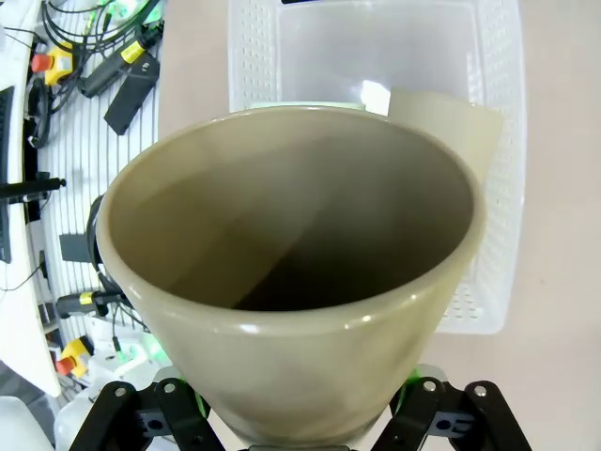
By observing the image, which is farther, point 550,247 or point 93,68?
point 93,68

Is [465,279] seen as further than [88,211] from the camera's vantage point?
No

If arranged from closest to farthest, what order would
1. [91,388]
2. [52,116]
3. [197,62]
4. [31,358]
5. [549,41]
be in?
[549,41]
[197,62]
[91,388]
[52,116]
[31,358]

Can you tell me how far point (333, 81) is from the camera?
29.8 centimetres

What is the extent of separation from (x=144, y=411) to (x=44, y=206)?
802mm

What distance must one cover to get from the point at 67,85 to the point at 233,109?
585 millimetres

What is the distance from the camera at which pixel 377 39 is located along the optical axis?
278mm

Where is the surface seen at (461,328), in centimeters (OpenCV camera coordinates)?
(12.5, 7.1, 24.0)

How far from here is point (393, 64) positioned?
0.916 feet

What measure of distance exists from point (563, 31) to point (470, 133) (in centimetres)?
20.8

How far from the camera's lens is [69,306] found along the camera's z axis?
62.8 cm

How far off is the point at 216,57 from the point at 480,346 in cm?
40.9

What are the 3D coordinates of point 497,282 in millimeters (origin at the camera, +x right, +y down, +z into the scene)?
(154, 36, 237)

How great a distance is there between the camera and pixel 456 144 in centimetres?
19.6

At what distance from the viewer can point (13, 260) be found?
25.20 inches

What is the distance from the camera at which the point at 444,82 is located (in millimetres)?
270

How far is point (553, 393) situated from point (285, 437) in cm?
37.5

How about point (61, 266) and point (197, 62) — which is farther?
point (61, 266)

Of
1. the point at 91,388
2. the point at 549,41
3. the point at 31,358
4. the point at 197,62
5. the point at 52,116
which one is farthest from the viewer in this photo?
the point at 31,358

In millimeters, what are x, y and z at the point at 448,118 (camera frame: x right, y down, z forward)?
(91, -73, 190)

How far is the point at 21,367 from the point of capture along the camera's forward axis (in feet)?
2.46

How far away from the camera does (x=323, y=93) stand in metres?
0.30

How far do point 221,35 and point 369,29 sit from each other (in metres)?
0.16
